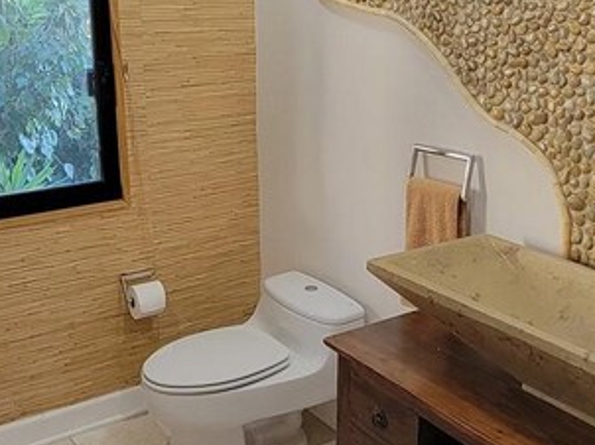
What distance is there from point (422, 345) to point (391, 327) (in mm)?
118

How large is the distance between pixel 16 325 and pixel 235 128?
1.06m

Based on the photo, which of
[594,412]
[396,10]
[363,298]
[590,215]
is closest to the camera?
[594,412]

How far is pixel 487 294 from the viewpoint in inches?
71.1

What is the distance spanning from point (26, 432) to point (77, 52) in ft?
4.45

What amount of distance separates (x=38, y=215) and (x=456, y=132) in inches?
56.1

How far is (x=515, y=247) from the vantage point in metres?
1.91

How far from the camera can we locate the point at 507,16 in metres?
1.85

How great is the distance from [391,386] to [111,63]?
1544 mm

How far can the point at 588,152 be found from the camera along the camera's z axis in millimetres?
1743

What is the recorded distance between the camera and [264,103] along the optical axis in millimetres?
2842

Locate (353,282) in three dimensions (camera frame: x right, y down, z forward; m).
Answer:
(0.19, 0.20, 2.58)

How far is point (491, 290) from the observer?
1822 mm

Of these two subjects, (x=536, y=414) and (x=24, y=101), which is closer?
(x=536, y=414)

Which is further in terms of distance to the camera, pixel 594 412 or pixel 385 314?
pixel 385 314

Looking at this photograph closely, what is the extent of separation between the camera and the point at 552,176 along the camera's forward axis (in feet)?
6.01

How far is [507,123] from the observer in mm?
1905

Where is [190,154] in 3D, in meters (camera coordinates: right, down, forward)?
(-0.40, -0.26, 2.80)

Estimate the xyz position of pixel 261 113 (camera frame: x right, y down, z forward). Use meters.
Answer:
(-0.14, -0.42, 2.88)

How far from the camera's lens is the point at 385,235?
2408 mm

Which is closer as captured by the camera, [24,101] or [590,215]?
[590,215]

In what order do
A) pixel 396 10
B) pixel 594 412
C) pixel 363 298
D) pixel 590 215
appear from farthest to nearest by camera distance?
1. pixel 363 298
2. pixel 396 10
3. pixel 590 215
4. pixel 594 412

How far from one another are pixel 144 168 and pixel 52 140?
34 cm
